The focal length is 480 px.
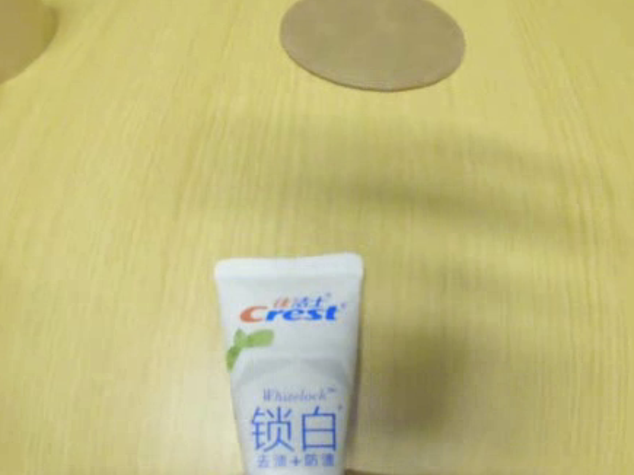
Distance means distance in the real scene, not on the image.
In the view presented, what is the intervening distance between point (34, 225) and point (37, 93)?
0.300ft

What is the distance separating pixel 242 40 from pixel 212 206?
0.345ft

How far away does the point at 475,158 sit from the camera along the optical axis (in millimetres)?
178

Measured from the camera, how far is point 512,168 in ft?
0.578

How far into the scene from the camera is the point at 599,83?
199mm

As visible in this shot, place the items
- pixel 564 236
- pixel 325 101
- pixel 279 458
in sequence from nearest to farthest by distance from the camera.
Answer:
pixel 279 458 < pixel 564 236 < pixel 325 101

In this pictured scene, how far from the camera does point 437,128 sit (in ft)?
0.604

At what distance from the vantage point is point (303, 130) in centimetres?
18.4

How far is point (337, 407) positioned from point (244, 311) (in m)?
0.039

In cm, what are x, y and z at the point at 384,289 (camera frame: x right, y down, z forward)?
(2.3, 2.0, 15.6)

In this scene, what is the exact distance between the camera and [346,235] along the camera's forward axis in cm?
16.5

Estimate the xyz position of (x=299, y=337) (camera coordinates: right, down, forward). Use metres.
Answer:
(-0.005, 0.030, 0.122)

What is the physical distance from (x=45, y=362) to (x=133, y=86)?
0.144 m

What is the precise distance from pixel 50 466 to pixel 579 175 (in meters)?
0.247

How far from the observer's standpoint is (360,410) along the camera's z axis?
0.456 feet

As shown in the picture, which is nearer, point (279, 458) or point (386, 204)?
point (279, 458)

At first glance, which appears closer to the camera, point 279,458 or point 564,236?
point 279,458

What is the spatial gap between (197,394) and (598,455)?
14.5cm

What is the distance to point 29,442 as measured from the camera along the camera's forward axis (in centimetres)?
13.3

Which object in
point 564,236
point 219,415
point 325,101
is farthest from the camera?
point 325,101

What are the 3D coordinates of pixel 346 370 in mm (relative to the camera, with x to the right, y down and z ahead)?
(8, 41, 121)

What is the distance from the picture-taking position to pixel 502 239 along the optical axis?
0.163 meters
